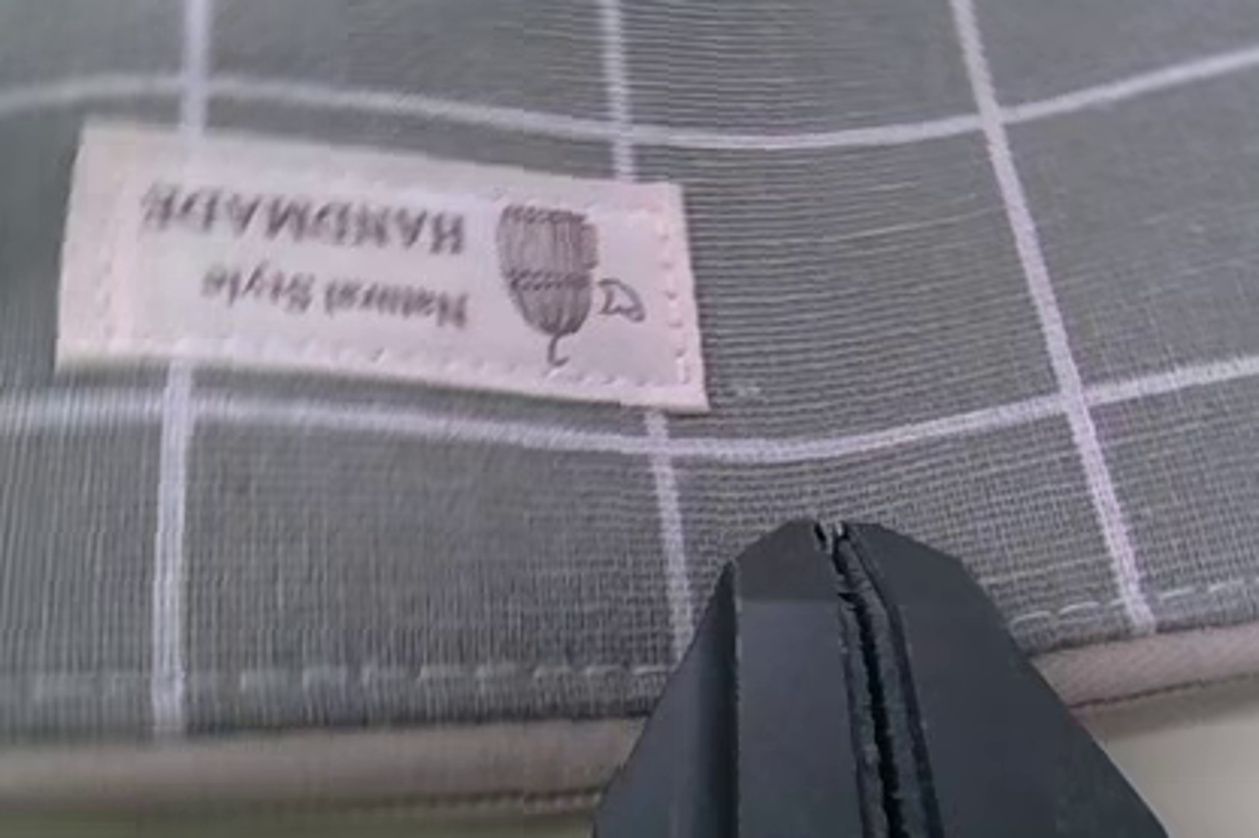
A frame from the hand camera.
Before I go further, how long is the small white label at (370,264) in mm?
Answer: 53 mm
